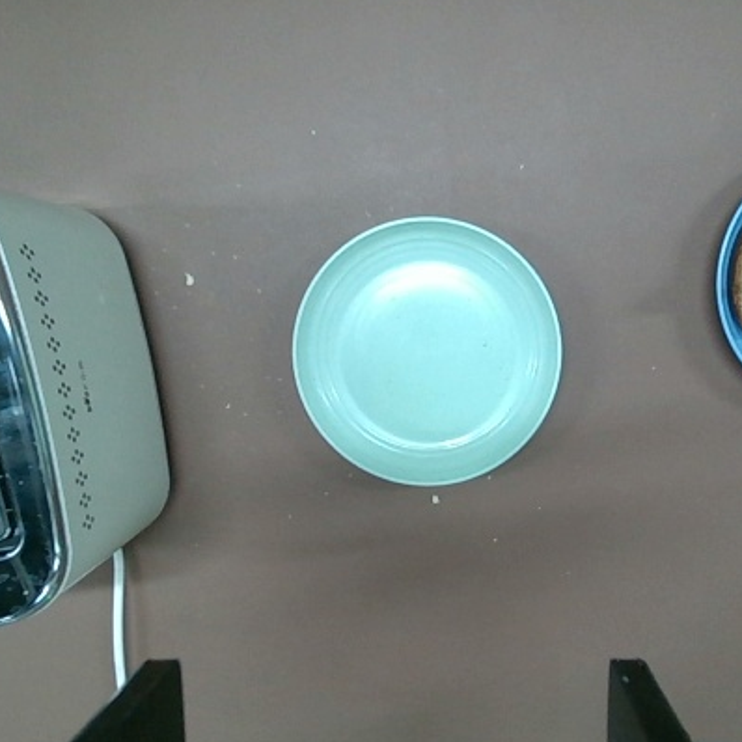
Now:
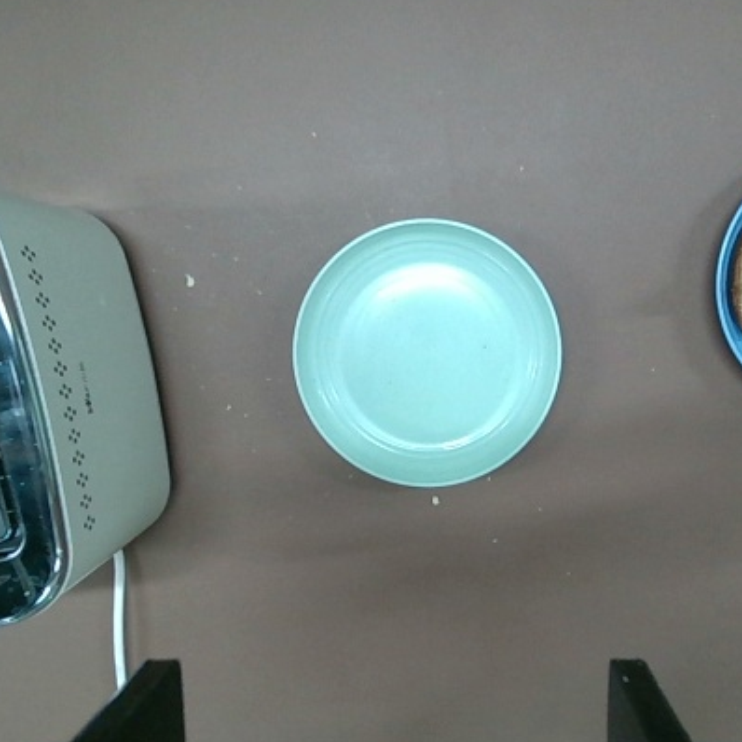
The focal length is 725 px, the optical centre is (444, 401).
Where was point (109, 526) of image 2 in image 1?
[108, 525]
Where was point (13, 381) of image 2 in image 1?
[12, 379]
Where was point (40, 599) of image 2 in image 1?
[38, 598]
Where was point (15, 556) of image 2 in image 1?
[14, 555]
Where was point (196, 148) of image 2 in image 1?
[195, 146]
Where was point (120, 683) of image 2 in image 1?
[119, 683]
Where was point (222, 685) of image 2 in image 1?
[222, 684]
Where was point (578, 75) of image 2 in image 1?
[578, 73]
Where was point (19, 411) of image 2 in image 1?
[18, 409]
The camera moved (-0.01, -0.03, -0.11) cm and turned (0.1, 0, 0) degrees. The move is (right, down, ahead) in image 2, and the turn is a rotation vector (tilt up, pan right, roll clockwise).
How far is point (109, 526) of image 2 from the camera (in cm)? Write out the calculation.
Same point in image 1: (108, 525)
Lens distortion: small
Corrected for the turn = (108, 525) rotated by (-0.1, 0, 0) degrees = (108, 526)
Disparity in x = 108 - 109 = -1 px, too small to triangulate
Estimated depth ~ 45.1 cm
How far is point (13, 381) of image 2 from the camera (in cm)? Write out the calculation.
Same point in image 1: (12, 379)
Lens distortion: small
Corrected for the turn = (12, 379) rotated by (-0.1, 0, 0) degrees = (12, 380)
Disparity in x = 12 - 13 = -1 px, too small to triangulate
Estimated depth ~ 37.8 cm
